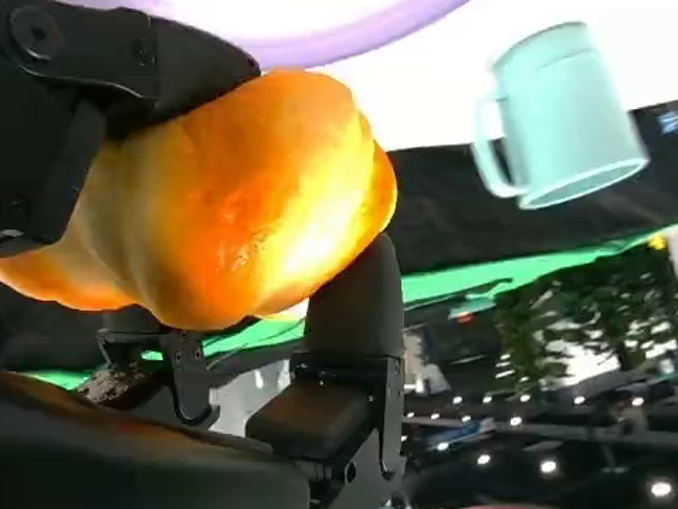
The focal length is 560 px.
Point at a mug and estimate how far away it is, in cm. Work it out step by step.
Position in the image: (559, 114)
Edge pixels: (472, 156), (616, 89)
Apparent size = sqrt((616 - 472)**2 + (156 - 89)**2) = 159 px
Real size ~ 9.5 cm
Depth = focal length * real size / apparent size = 560 * 9.5 / 159 = 33.5 cm
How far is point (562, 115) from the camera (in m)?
0.337
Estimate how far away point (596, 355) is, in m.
3.980
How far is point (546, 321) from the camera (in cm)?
389.2
